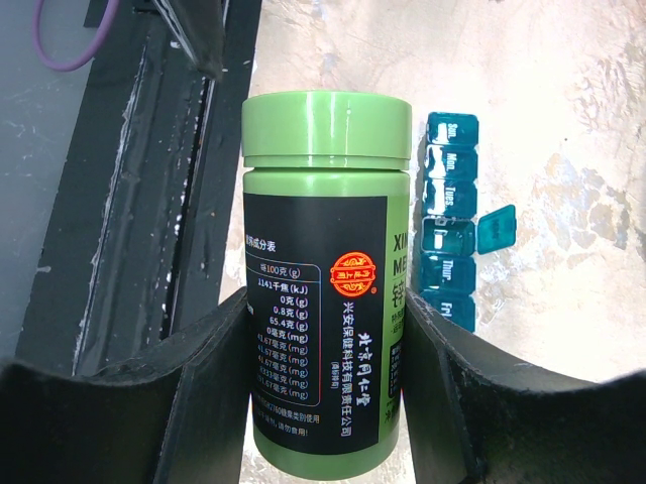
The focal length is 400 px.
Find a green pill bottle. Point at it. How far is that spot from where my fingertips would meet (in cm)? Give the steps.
Where the fingertips would meet: at (327, 295), depth ≈ 14.9 cm
Green pill bottle: at (326, 151), depth ≈ 9.5 cm
Ahead = object depth - fingertip depth = 9.5 - 14.9 = -5.4 cm
Right of the fingertips ≈ 0.0 cm
Down from the fingertips ≈ -4.1 cm
Straight-line distance = √(ahead² + right² + down²) = √((-5.4)² + 0.0² + (-4.1)²) = 6.8 cm
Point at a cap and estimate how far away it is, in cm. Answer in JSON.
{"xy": [297, 128], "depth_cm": 9.5}
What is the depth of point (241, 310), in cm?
11.6
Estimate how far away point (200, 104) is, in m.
0.35
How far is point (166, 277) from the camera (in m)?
0.32
